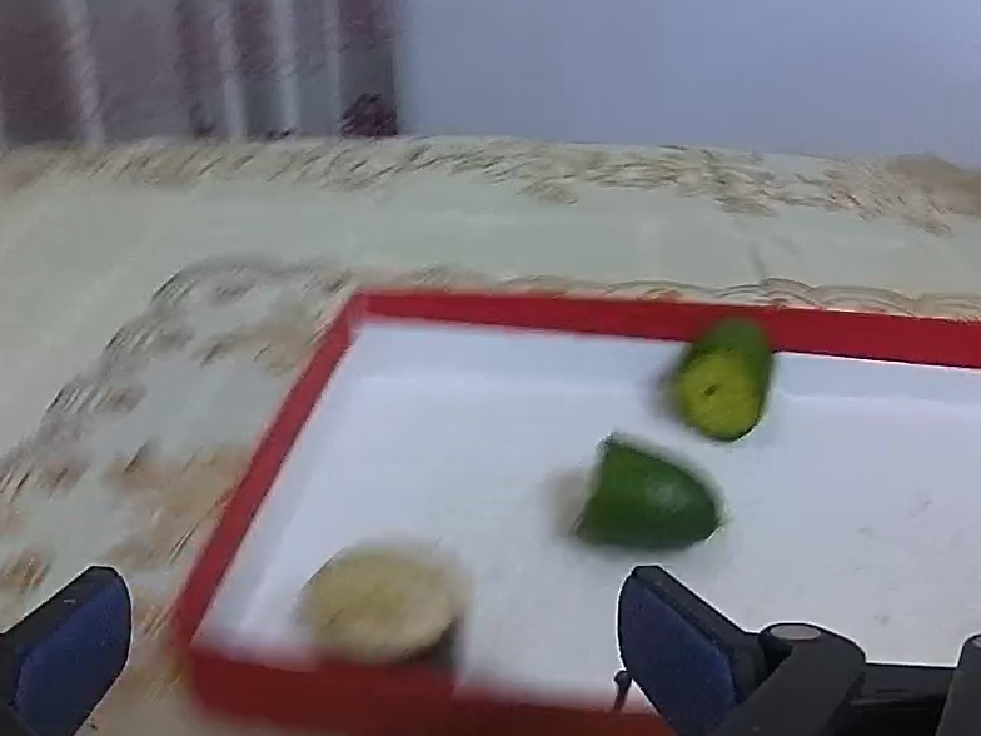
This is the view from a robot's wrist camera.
Looking at the pale slice, how wide is it (cm)? Round it. Spell it out.
Answer:
four centimetres
